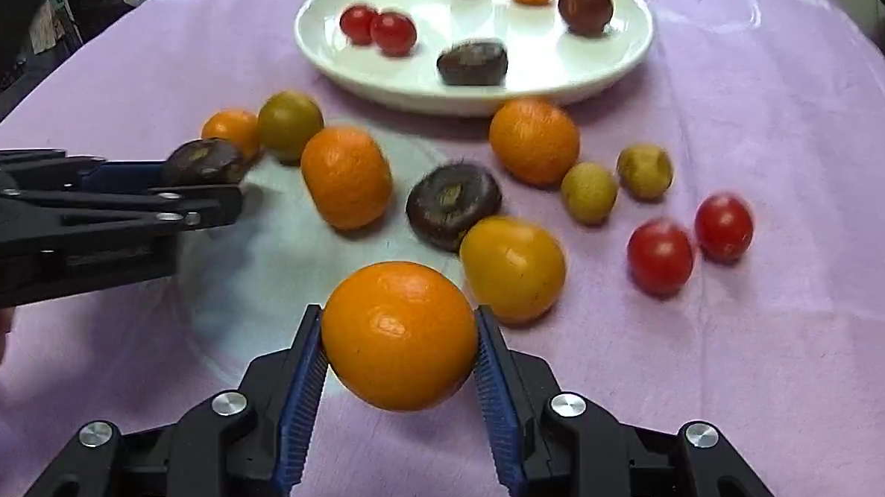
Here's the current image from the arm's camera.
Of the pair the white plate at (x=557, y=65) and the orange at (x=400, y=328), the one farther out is the white plate.
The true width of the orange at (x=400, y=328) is 3.7 cm.
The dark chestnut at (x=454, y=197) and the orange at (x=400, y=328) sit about 10.5 cm from each other.
